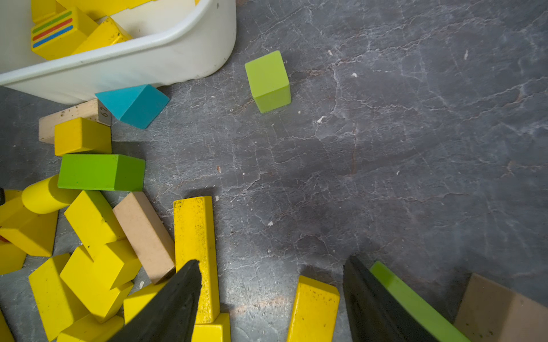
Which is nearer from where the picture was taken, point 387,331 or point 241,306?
point 387,331

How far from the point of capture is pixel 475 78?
0.155 meters

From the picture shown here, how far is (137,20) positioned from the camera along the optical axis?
0.723ft

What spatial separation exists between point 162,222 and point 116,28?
0.599 feet

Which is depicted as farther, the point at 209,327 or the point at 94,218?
the point at 94,218

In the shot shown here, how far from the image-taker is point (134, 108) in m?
0.173

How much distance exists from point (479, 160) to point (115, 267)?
29.7 centimetres

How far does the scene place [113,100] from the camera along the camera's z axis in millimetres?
173

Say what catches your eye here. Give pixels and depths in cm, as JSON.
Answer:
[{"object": "scuffed yellow bar", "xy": [314, 311], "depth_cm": 13.7}, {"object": "striped block", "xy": [59, 32], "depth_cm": 19.6}, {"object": "green cube", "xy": [268, 81], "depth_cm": 15.0}]

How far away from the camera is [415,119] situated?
0.158 meters

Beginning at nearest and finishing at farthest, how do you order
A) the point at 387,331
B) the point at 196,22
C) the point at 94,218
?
1. the point at 387,331
2. the point at 196,22
3. the point at 94,218

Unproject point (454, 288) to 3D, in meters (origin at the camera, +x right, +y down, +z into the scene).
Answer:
(0.133, 0.082, 0.137)

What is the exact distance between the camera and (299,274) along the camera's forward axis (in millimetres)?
155

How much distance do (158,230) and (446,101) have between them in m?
0.264

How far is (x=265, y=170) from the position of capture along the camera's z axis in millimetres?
172

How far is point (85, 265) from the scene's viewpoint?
171mm

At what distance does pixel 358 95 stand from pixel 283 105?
0.066 metres

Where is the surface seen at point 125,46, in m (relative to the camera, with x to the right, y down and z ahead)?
(-0.098, -0.075, 0.130)
